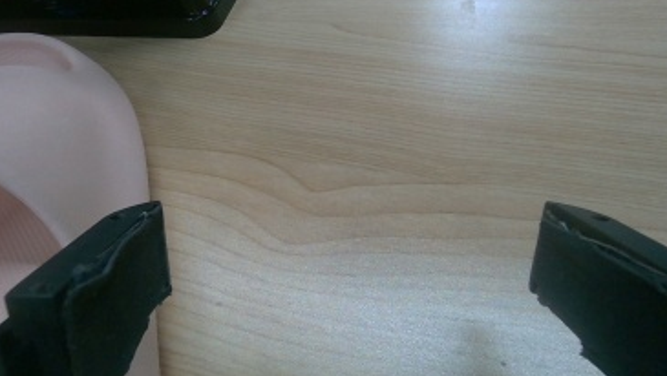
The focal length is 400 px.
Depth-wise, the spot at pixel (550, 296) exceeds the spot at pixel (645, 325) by 21 mm.
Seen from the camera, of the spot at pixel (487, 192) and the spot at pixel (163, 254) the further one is the spot at pixel (487, 192).
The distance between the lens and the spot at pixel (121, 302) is 70 mm.
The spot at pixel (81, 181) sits 132 mm from the camera.
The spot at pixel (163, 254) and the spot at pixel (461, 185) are 116 mm apart.
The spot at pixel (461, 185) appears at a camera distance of 160 mm.
